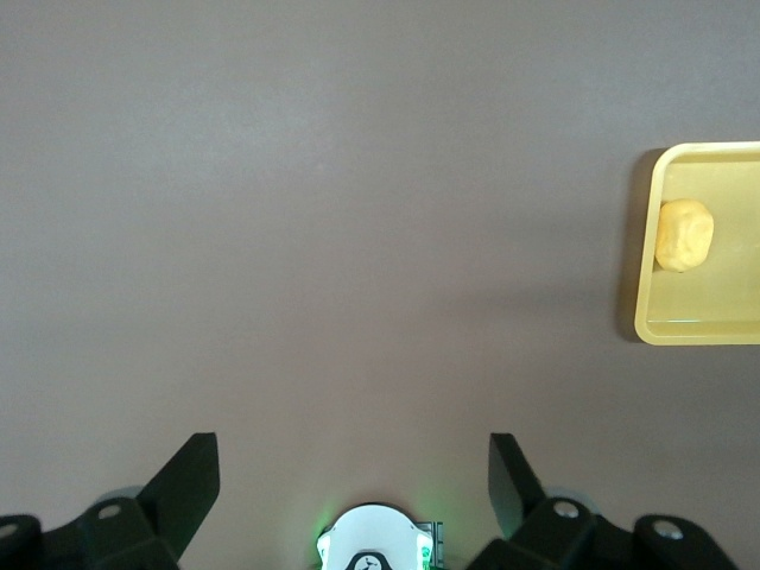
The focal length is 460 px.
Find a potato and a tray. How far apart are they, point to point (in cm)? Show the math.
Potato: at (684, 233), depth ≈ 56.4 cm
Tray: at (702, 327), depth ≈ 63.0 cm
Offset in the image plane ≈ 13.9 cm
Depth offset = 63.0 − 56.4 = 6.6 cm
Distance = √(offset in the image plane² + depth offset²) = √(13.9² + 6.6²) = 15.4 cm
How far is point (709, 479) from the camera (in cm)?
68.2
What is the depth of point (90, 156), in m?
0.61
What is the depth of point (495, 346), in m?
0.65
